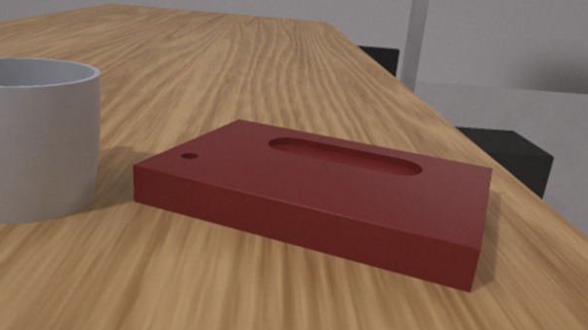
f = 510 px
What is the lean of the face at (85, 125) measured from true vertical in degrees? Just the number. 5
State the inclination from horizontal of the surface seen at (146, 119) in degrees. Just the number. 0
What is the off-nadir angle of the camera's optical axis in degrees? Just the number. 70
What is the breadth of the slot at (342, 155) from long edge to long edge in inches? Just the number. 1.5
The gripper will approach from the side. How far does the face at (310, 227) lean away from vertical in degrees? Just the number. 0
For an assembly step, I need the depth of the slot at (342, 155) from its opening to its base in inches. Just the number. 0.2
